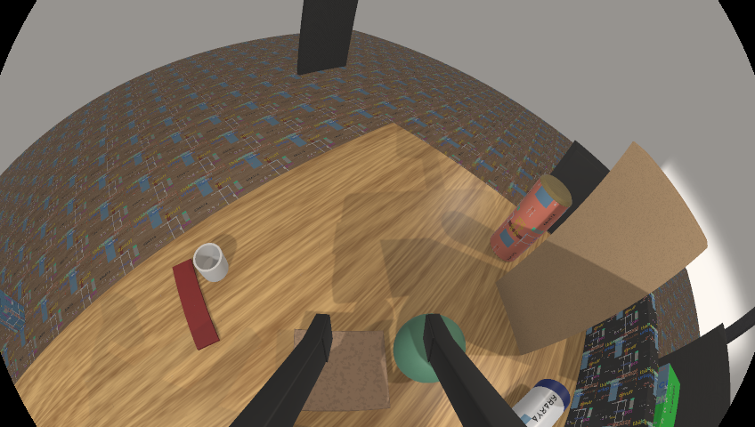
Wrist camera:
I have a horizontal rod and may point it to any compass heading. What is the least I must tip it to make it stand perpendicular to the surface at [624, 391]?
0°

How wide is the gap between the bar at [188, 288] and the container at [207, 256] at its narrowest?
0.8 cm

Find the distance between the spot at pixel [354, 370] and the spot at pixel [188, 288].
19.4 cm

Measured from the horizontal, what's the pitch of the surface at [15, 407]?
0°

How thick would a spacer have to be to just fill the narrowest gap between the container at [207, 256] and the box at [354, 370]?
10.2 cm

